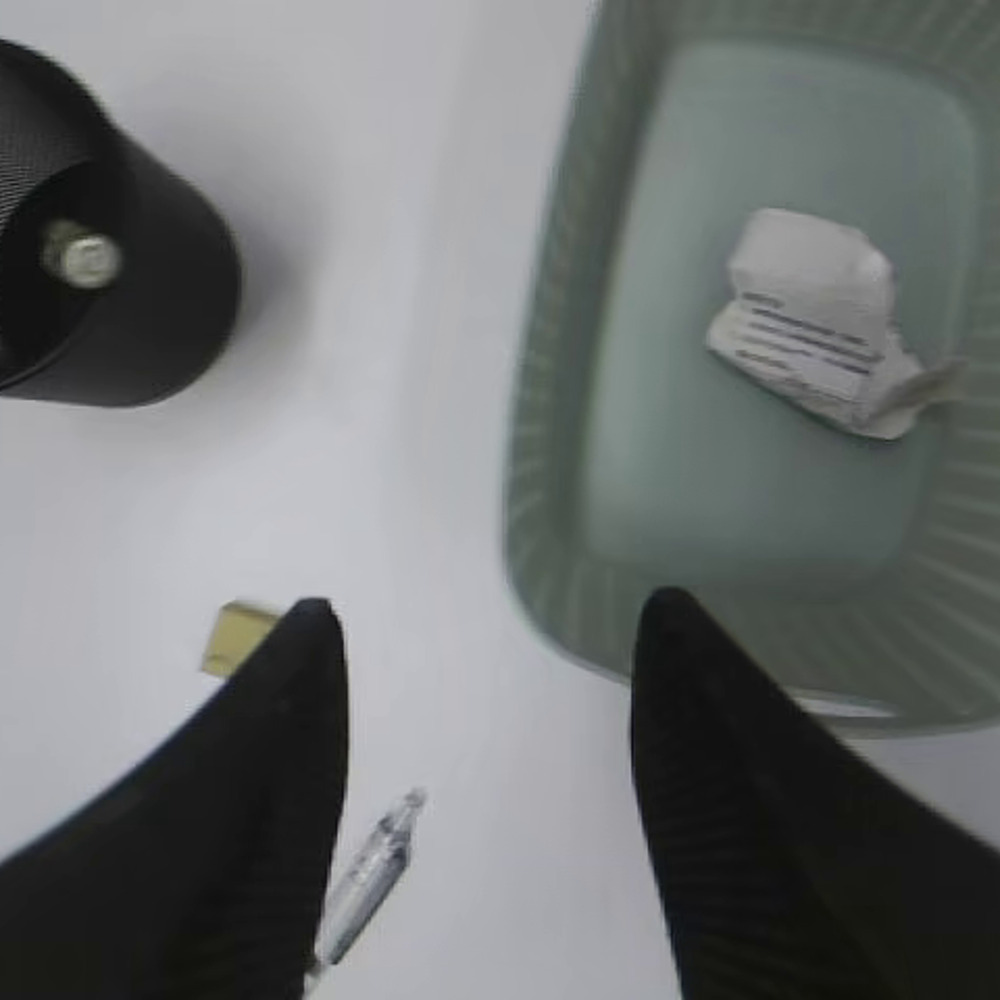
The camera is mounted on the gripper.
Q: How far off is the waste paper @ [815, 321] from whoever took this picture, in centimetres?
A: 30.3
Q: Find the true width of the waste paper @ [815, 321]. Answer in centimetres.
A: 5.0
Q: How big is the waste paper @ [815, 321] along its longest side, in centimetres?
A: 7.4
